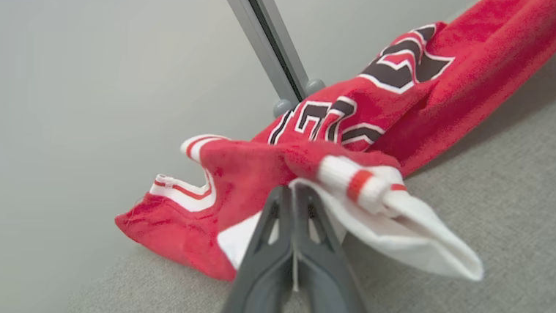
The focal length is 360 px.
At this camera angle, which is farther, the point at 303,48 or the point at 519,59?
the point at 303,48

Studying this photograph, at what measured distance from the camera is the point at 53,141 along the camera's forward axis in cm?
54.2

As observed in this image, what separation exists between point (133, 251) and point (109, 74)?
0.32m

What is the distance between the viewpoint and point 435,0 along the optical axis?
0.69m

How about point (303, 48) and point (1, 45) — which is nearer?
point (1, 45)

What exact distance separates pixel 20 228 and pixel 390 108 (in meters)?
0.62

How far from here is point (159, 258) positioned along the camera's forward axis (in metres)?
0.29

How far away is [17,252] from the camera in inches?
22.98

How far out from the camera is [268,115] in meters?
0.66

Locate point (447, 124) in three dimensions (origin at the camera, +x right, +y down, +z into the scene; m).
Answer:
(0.100, -0.019, 0.206)

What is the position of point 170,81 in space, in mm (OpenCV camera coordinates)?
(-168, -116, 573)

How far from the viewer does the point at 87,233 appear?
0.62 meters

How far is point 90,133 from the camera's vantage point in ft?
1.83

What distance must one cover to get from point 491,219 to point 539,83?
116 millimetres

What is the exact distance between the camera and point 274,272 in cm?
7.4

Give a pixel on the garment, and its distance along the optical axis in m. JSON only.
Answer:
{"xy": [419, 89], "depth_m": 0.192}

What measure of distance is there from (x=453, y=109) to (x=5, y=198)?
0.62 meters

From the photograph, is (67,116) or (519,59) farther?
(67,116)
